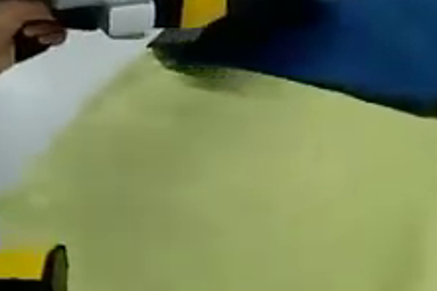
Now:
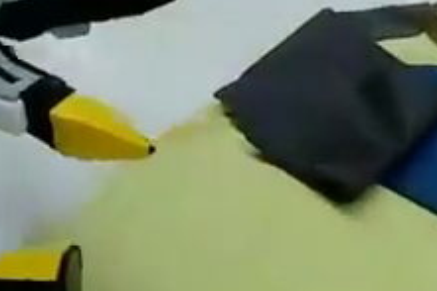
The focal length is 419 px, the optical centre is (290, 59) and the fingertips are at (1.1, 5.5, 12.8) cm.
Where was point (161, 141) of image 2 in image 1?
[103, 91]
